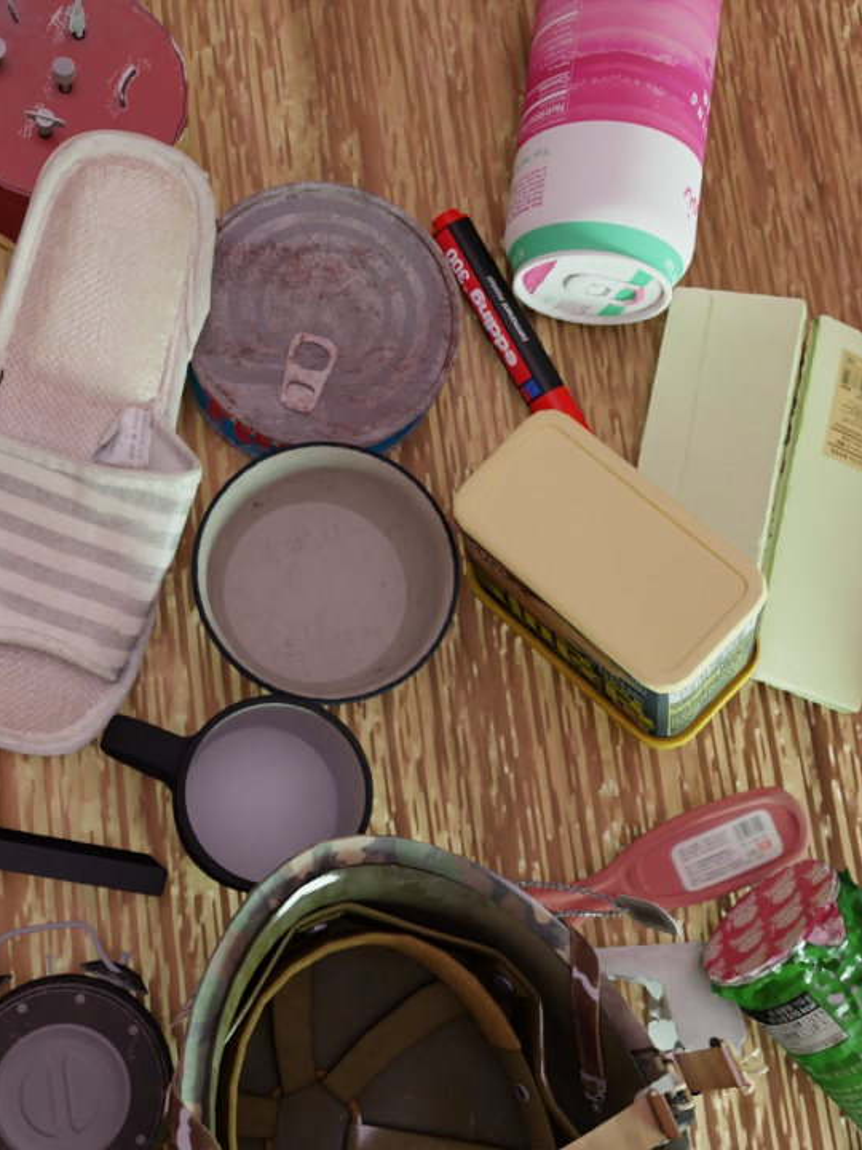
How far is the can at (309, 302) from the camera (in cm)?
68.7
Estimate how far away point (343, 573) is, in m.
0.63
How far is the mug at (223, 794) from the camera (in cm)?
61.8
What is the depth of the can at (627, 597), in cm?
62.8
